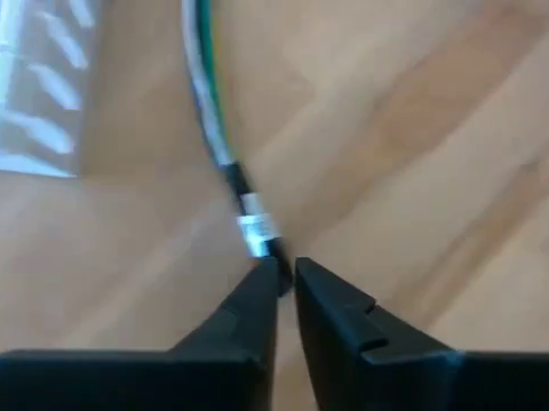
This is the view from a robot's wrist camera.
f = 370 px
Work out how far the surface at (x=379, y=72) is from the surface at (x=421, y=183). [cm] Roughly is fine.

5

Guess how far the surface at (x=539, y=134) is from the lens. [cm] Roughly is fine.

15

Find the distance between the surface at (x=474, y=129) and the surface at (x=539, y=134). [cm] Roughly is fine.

3

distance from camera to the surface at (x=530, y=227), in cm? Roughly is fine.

15

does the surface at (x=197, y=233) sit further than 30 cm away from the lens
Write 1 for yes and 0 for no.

0

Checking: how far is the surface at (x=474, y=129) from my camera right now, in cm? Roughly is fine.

15

